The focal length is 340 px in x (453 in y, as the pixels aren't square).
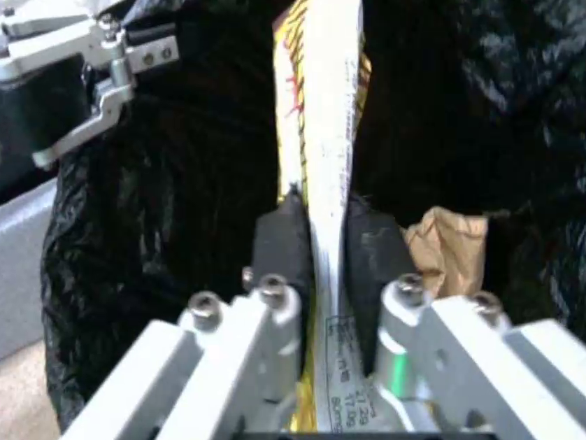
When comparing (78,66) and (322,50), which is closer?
(322,50)

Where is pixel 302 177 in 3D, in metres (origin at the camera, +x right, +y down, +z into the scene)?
(0.003, -0.012, 0.125)

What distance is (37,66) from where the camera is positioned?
160 mm

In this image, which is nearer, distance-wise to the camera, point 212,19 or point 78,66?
point 78,66

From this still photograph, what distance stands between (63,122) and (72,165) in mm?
45

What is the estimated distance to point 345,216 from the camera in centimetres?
11.7

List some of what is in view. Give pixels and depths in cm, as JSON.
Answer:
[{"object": "wrapper", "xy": [319, 100], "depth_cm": 12.1}]

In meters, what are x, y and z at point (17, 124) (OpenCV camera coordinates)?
(-0.133, -0.034, 0.162)

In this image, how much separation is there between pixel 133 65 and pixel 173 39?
2.8cm

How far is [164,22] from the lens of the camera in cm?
20.9

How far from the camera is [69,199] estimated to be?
0.700 ft

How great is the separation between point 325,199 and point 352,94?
0.098ft

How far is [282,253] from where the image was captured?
0.103 metres

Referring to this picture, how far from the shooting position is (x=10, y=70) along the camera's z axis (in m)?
0.153

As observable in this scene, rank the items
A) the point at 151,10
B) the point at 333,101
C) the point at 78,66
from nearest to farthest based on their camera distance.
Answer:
the point at 333,101 < the point at 78,66 < the point at 151,10

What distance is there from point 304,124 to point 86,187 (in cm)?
16.5

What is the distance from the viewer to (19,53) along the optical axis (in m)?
0.155

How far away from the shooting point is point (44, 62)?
0.162 metres
